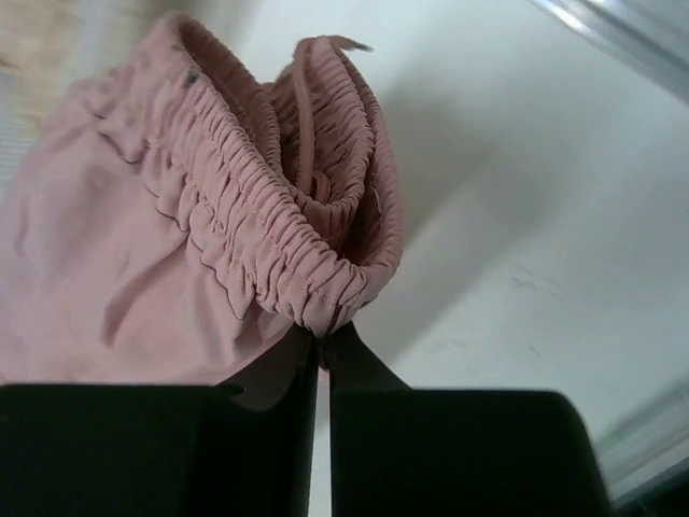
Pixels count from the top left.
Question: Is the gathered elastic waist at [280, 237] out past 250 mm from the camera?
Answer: no

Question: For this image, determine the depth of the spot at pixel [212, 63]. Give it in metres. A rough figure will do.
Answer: That's 0.15 m.

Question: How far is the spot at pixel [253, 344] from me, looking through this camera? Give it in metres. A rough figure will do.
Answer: I'd say 0.15 m.

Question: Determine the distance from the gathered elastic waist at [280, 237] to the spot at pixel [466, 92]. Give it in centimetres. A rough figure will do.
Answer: ~22 cm

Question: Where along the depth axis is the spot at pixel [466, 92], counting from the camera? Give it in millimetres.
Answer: 284 mm from the camera.

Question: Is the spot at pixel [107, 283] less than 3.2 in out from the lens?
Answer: no

